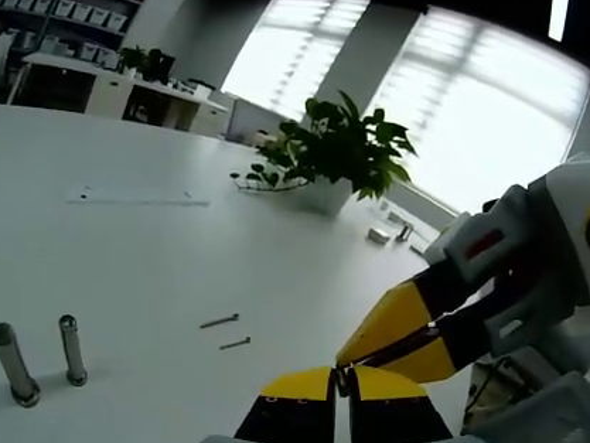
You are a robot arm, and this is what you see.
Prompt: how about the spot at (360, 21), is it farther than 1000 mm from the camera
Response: yes

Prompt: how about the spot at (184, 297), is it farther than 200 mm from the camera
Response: yes

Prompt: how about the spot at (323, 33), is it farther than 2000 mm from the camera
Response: yes

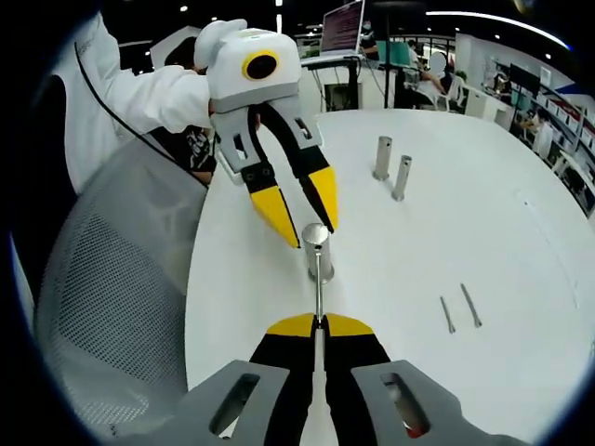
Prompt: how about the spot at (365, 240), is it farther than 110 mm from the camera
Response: yes

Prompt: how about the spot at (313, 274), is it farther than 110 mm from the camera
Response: yes

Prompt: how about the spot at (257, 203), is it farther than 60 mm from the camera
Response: yes

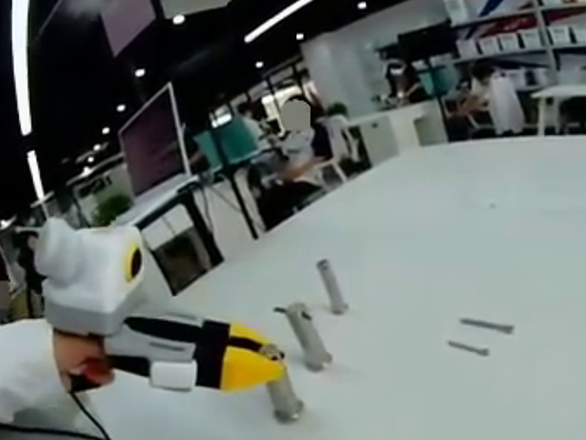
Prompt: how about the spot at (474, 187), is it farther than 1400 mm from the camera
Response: no

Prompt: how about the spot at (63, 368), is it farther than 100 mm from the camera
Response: yes

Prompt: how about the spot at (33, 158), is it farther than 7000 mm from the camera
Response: no

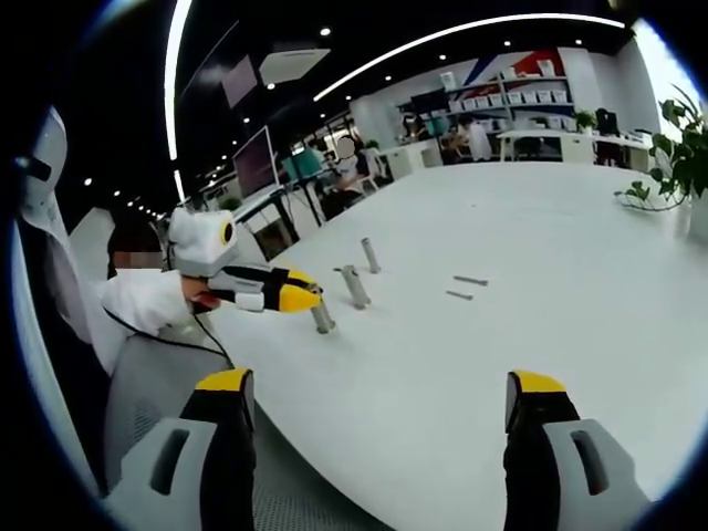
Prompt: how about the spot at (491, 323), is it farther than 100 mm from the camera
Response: yes

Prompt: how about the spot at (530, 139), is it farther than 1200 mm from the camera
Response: yes

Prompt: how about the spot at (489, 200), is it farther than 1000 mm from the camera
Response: no

